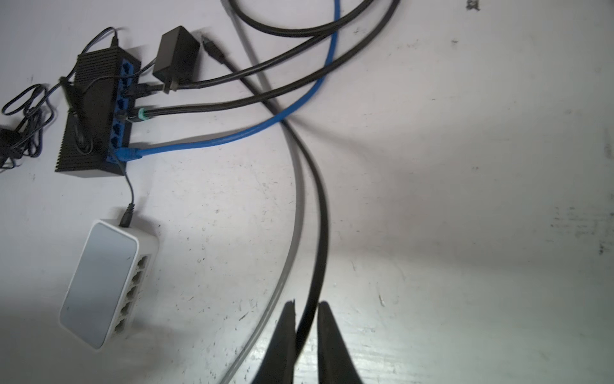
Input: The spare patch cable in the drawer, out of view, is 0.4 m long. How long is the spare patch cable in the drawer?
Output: The spare patch cable in the drawer is 0.4 m long.
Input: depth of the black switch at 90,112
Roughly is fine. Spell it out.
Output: Twenty-five centimetres.
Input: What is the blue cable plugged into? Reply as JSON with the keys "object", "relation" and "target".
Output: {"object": "blue cable", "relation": "plugged into", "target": "black box with a row of ports"}
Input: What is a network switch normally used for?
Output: Connecting devices on a wired network.
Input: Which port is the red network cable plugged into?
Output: There's no red cable; it's blue.
